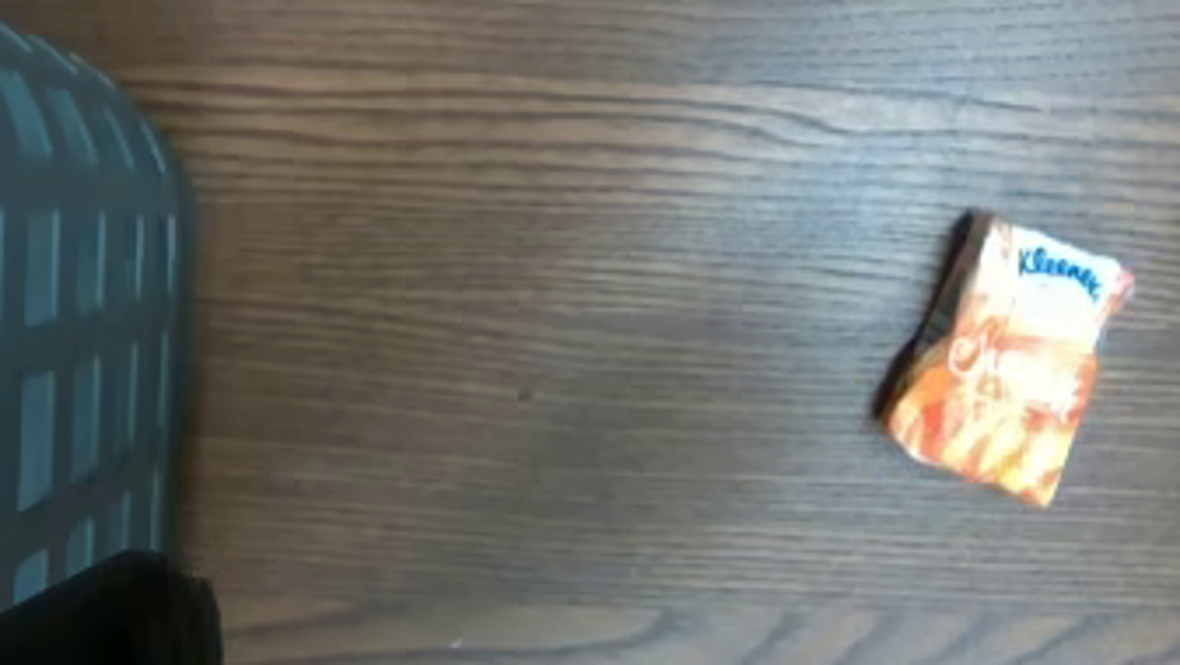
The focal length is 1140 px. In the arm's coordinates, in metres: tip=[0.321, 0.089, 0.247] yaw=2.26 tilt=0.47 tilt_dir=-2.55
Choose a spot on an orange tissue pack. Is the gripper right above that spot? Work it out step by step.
Orange tissue pack: pixel (1003, 358)
Where the gripper would land: (700, 339)
Error right in the image ≈ 0.086 m
Error up in the image ≈ -0.003 m
Image right, in the arm's axes = (cos(yaw), sin(yaw)) = (cos(2.26), sin(2.26)) = (-0.636, 0.772)
Image up, in the arm's axes = (-sin(yaw), cos(yaw)) = (-0.772, -0.636)
Move = error right × image right + error up × image up = 0.086 × (-0.636, 0.772) + (-0.003) × (-0.772, -0.636) = (-0.052, 0.068) m
New position = tip + move = (0.321, 0.089) + (-0.052, 0.068) = (0.269, 0.157) m
Distance to move = √((-0.052)² + 0.068²) = 0.086 m
Lined up (within 0.02 m)? 0.086 ≥ 0.02, so no
